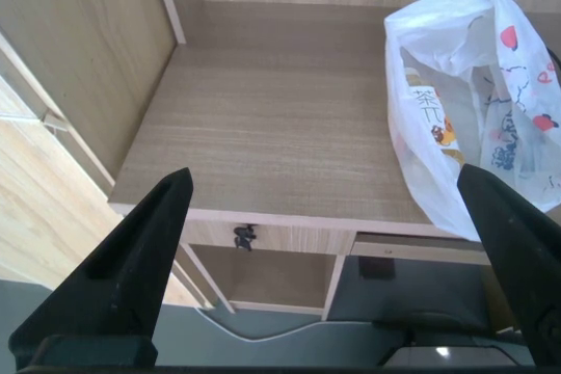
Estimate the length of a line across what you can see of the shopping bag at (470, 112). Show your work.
True size ≈ 22.6 cm
Opposite edges: (390, 138), (559, 85)
Apparent size = sqrt((559 - 390)^2 + (138 - 85)^2) = 177 px
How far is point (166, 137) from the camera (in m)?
0.480
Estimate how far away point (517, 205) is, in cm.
10.3
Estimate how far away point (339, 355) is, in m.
0.991
